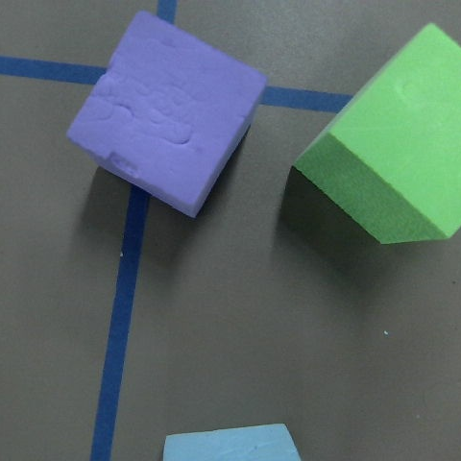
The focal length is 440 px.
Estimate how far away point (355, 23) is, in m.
0.230
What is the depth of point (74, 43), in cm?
23.6
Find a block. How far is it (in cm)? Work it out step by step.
Location: (163, 120)
Edge pixels: (128, 180), (205, 44)
Apparent span = sqrt((205 - 128)^2 + (180 - 44)^2) = 156 px
Physical span: about 6.2 cm
Depth = focal length * physical span / apparent span = 440 * 6.2 / 156 = 17.5 cm
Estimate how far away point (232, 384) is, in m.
0.221
